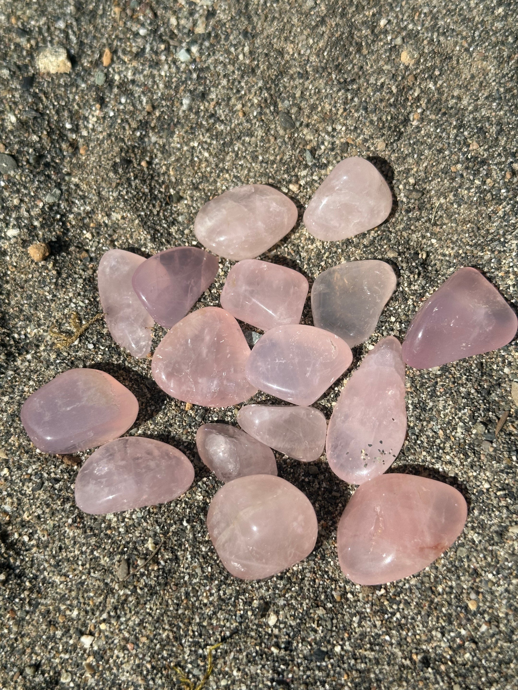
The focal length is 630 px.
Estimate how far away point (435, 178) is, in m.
0.15
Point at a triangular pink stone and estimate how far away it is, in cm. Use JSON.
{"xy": [204, 360], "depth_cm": 15.0}
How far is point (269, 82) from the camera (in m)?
0.15
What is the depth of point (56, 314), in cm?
15.3
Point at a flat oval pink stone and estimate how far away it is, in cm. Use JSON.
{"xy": [369, 416], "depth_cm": 14.6}
